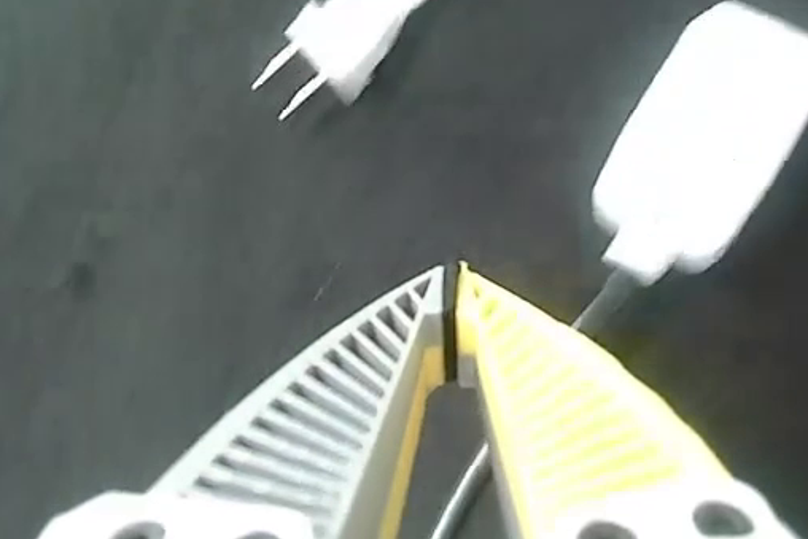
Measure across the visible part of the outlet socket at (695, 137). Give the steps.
Actual size ~ 3.3 cm
Endpoints: (638, 102), (770, 184)
Size in the image = sqrt((770 - 638)**2 + (184 - 102)**2) = 155 px
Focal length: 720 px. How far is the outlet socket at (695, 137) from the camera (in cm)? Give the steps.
Depth = focal length * actual size / size in the image = 720 * 3.3 / 155 = 15.3 cm
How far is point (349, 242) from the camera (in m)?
0.180
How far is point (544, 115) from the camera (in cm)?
18.0
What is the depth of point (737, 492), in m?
0.078
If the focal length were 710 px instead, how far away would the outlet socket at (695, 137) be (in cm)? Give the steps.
Depth = focal length * actual size / size in the image = 710 * 3.3 / 155 = 15.1 cm
